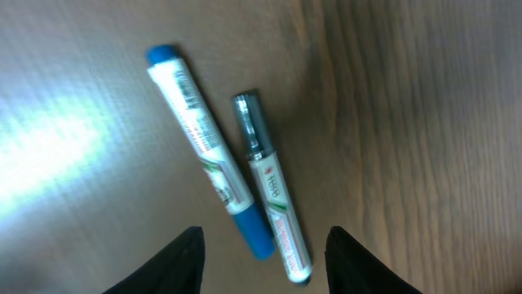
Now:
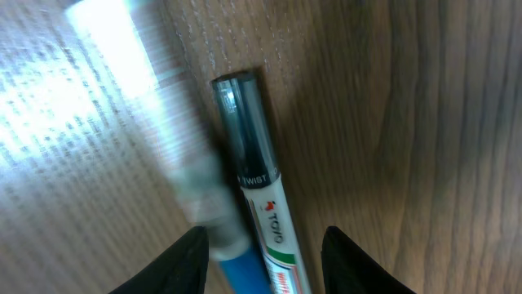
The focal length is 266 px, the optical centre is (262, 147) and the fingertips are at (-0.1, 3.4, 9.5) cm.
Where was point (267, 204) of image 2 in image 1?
[266, 169]
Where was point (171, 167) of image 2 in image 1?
[201, 151]
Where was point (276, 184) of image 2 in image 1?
[271, 156]
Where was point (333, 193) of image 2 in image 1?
[311, 166]
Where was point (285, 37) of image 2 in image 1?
[272, 72]
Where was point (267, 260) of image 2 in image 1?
[267, 212]
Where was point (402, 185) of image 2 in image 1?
[357, 157]
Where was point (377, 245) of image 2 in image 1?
[347, 205]
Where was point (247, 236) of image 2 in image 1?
[251, 196]
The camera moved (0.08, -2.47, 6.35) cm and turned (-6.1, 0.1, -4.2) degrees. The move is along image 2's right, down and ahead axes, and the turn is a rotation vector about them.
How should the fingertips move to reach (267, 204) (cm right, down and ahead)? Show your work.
Same point in image 1: (266, 169)
Lens distortion: small
Corrected for the turn = (266, 169) rotated by (6.1, -0.1, 4.2) degrees = (265, 141)
Parallax in y = 141 - 204 = -63 px
Pixels from centre = 141 - 147 = -6 px
Depth = (focal length * move down - pixels from centre * move ahead) / parallax = (266 * (-2.47) - (-6) * 6.35) / (-63) = (-657.02 - (-38.1)) / (-63) = -618.92 / (-63) = 9.8 cm
Right of the camera = (x - centre x) * depth / focal length = (267 - 262) * 9.8 / 266 = 0.2 cm
Down from the camera = (y - centre y) * depth / focal length = (204 - 147) * 9.8 / 266 = 2.1 cm
Offset = (right, down, depth) - fingertips = (0.2, 2.1, 9.8) - (-0.1, 3.4, 9.5) = (0.3, -1.3, 0.3) cm
Between the fingers? maybe
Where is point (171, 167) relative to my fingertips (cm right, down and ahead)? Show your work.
Same point in image 1: (201, 151)
Lens distortion: small
Corrected for the turn = (201, 151) rotated by (6.1, -0.1, 4.2) degrees = (201, 118)
Parallax in y = 118 - 167 = -49 px
Pixels from centre = 118 - 147 = -29 px
Depth = (focal length * move down - pixels from centre * move ahead) / parallax = (266 * (-2.47) - (-29) * 6.35) / (-49) = (-657.02 - (-184.15)) / (-49) = -472.87 / (-49) = 9.7 cm
Right of the camera = (x - centre x) * depth / focal length = (171 - 262) * 9.7 / 266 = -3.3 cm
Down from the camera = (y - centre y) * depth / focal length = (167 - 147) * 9.7 / 266 = 0.7 cm
Offset = (right, down, depth) - fingertips = (-3.3, 0.7, 9.7) - (-0.1, 3.4, 9.5) = (-3.2, -2.7, 0.2) cm
Between the fingers? no
